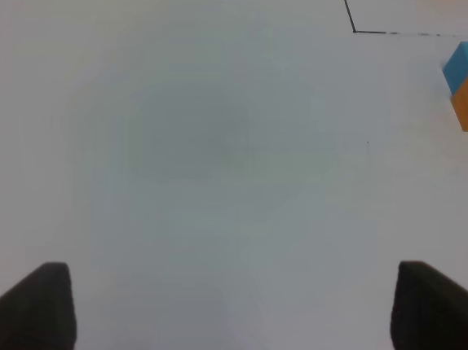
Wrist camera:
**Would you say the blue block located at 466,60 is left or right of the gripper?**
right

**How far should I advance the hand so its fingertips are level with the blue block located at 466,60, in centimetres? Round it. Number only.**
37

